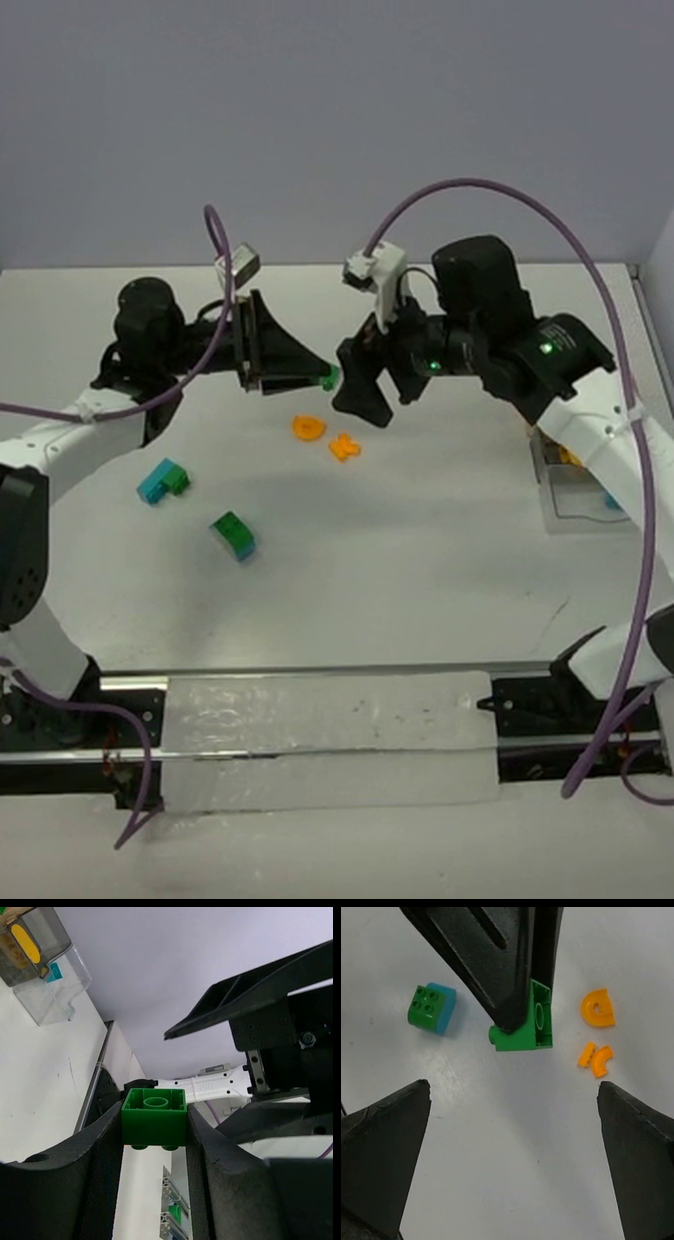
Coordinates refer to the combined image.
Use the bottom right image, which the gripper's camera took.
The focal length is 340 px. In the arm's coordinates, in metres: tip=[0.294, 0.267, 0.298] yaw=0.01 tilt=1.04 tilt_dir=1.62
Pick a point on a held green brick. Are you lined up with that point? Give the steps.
Held green brick: pixel (523, 1022)
Spot straight below the gripper: (540, 1098)
Offset right in the image ≈ 0.005 m (measured in the arm's xy plane; from this camera angle, the point appears left of the landing spot)
Offset up in the image ≈ 0.029 m
Image right, in the arm's axes = (cos(yaw), sin(yaw)) = (cos(0.01), sin(0.01)) = (1.000, 0.010)
Image up, in the arm's axes = (-sin(yaw), cos(yaw)) = (-0.010, 1.000)
Move = offset right · image right + offset up · image up = 0.005 · (1.000, 0.010) + 0.029 · (-0.010, 1.000) = (0.005, 0.029) m
Target = tip + move = (0.294, 0.267) + (0.005, 0.029) = (0.299, 0.296) m
Distance to move = √(0.005² + 0.029²) = 0.029 m
Lined up (within 0.02 m)? 0.029 ≥ 0.02, so no
